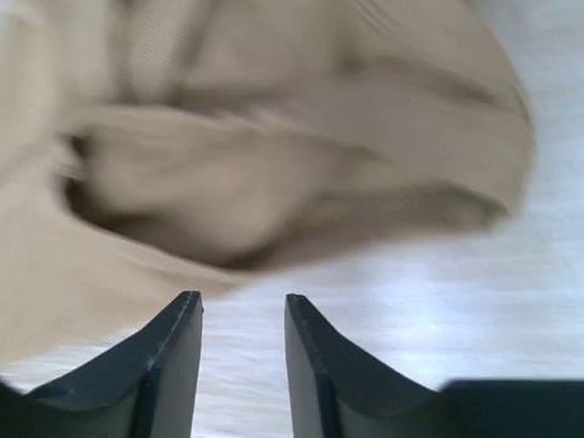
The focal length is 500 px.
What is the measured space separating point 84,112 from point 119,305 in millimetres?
100

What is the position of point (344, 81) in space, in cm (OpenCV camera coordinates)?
(2.0, -5.2, 19.3)

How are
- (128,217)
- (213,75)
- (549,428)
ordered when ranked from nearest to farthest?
(549,428), (213,75), (128,217)

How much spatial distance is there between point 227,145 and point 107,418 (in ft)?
0.566

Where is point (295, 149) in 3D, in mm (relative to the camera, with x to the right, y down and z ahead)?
(1, -28, 202)

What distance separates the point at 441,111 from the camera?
18.2 centimetres

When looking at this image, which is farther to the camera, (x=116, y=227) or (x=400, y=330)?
(x=116, y=227)

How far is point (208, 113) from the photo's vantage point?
0.211 m

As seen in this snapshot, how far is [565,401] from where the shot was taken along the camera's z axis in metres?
0.035

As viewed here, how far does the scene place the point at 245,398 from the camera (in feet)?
0.818

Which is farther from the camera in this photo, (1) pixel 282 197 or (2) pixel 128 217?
(2) pixel 128 217

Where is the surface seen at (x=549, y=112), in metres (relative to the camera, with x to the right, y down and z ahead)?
(0.088, -0.036, 0.179)

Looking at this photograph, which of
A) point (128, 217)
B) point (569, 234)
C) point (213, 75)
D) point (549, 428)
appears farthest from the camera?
point (128, 217)

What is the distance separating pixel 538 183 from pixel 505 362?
7.3 cm

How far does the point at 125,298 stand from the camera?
254 millimetres

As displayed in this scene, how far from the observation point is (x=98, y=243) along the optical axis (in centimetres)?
24.4

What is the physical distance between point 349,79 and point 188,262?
0.105 m

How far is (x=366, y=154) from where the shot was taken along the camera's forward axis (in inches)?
7.64

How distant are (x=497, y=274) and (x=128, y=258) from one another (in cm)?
16.4

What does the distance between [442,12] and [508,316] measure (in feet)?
0.381

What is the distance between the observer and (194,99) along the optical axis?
215 millimetres

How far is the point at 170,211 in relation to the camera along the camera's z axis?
0.228 metres

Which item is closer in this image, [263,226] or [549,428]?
[549,428]
